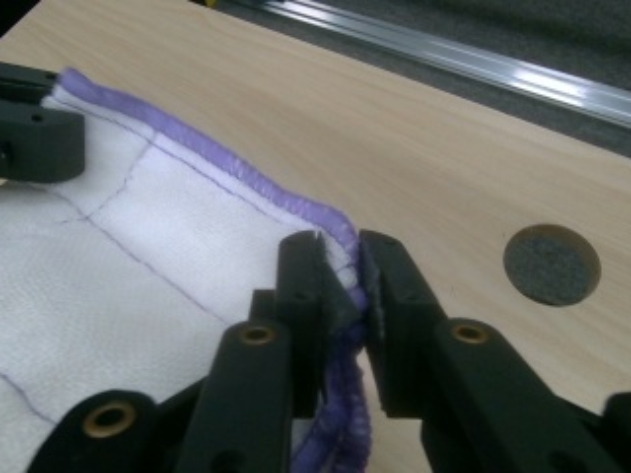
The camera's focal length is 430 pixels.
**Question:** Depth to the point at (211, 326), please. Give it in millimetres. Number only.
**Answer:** 111

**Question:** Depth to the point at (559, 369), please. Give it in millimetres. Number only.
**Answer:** 225

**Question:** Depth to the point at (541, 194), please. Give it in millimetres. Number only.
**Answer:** 265

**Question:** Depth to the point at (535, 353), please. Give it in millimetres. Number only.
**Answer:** 230

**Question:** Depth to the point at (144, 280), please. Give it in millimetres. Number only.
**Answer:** 117

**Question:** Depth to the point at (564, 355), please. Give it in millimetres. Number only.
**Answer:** 227

